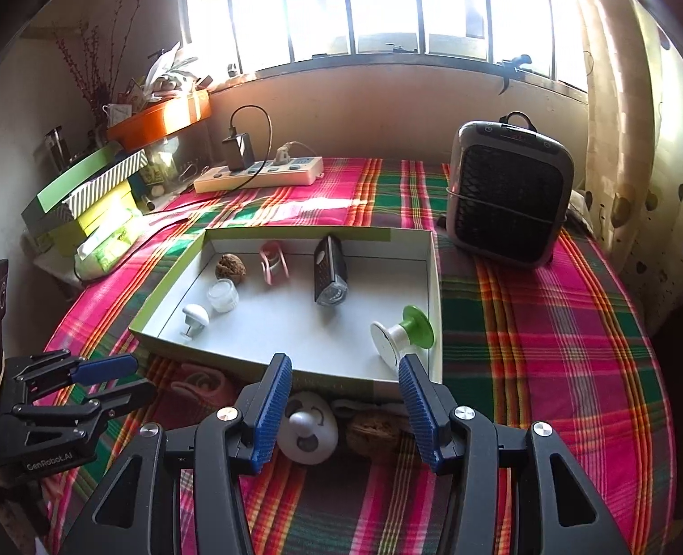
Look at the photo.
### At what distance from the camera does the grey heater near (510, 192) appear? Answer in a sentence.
It's roughly 7.7 in from the lens.

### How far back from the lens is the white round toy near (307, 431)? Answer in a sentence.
It's 5.2 in away.

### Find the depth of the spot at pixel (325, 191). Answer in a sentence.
Its depth is about 15.6 in.

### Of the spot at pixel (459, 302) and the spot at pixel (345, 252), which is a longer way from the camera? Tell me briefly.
The spot at pixel (345, 252).

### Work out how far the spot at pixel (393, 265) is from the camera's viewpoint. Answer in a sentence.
The depth is 10.0 in.

